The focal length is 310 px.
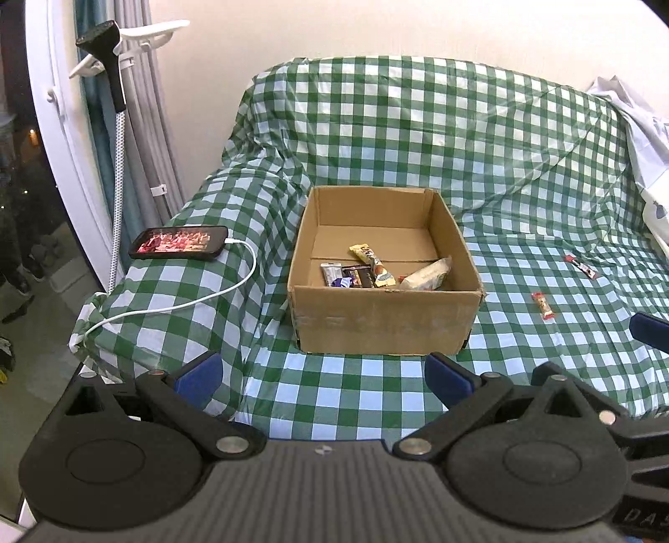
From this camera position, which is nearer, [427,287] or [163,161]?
[427,287]

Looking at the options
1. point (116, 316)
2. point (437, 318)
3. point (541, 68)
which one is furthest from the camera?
point (541, 68)

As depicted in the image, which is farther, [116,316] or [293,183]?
[293,183]

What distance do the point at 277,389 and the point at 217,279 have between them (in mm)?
184

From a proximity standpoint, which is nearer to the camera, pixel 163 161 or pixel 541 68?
pixel 541 68

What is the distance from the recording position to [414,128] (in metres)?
0.708

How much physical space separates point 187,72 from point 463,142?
0.900m

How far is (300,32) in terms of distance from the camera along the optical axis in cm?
70.3

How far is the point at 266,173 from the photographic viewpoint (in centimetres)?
69.3

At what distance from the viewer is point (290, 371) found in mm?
459

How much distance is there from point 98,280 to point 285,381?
38.76 inches

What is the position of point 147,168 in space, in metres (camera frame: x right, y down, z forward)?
(-0.525, -0.327, 0.768)

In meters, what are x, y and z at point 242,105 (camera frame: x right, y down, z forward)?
(-0.234, -0.490, 0.758)

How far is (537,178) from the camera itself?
697 millimetres

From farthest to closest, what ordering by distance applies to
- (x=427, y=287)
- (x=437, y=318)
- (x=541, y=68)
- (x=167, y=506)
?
(x=541, y=68), (x=427, y=287), (x=437, y=318), (x=167, y=506)

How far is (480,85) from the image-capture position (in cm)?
63.2

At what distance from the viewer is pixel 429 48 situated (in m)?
0.677

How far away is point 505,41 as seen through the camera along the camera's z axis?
60.6 cm

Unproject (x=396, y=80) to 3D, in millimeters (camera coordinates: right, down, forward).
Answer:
(180, -507, 663)

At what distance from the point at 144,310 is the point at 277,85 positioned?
0.662 m

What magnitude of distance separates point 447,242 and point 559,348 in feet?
0.996

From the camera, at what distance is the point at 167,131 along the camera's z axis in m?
0.919

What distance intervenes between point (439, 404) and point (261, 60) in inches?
39.21
